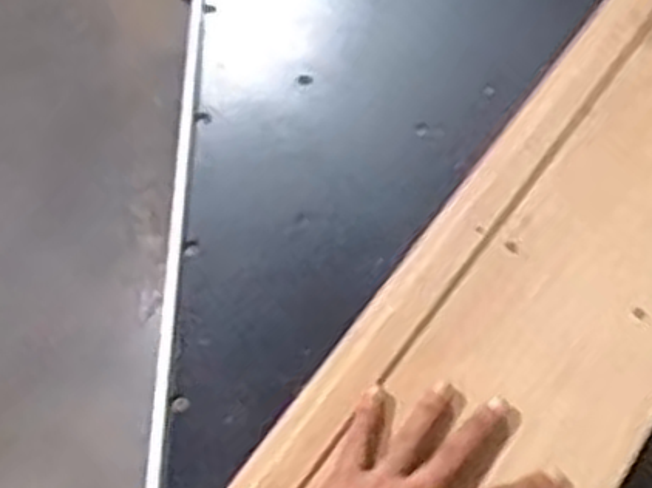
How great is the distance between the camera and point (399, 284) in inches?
28.68

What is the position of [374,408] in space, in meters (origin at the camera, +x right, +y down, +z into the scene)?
(0.029, 0.099, 0.651)

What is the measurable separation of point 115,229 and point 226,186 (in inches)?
48.80

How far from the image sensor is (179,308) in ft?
2.326

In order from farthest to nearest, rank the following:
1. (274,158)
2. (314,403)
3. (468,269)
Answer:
(274,158), (468,269), (314,403)

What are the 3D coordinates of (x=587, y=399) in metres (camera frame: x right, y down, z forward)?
(0.162, 0.097, 0.679)

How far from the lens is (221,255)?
759mm

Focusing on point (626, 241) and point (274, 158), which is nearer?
point (626, 241)

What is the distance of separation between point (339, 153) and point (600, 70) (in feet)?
0.680

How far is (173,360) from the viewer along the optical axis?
68.6cm

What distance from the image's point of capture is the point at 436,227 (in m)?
0.763

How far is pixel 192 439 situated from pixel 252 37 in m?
0.373

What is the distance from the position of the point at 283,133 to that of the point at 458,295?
209mm

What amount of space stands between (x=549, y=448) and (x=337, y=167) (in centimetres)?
28.4

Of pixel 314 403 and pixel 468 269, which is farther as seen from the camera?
pixel 468 269

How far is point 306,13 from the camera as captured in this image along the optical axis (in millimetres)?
923

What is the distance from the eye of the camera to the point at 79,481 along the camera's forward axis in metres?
1.558

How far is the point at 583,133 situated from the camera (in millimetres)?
814

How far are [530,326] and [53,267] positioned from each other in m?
1.423

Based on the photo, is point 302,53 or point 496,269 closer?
point 496,269

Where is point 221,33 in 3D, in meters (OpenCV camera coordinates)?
(-0.086, -0.170, 0.902)

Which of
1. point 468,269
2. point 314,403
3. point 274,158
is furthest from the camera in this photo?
point 274,158

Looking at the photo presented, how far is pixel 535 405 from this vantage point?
67.3 cm
